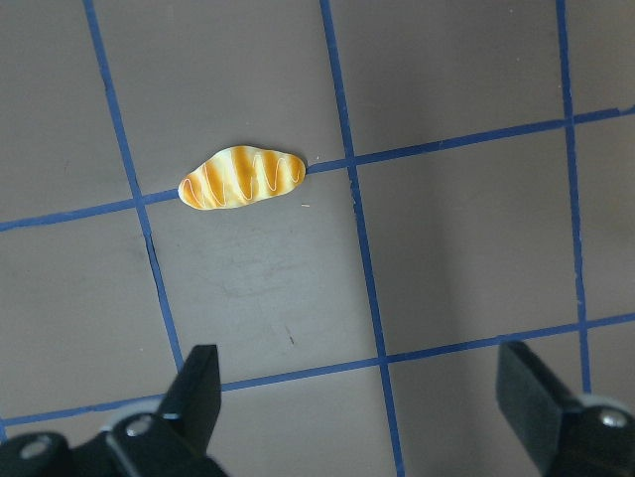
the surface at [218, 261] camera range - 53.3 cm.
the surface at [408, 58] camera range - 48.9 cm.
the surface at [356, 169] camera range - 51.2 cm.
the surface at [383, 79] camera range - 49.3 cm.
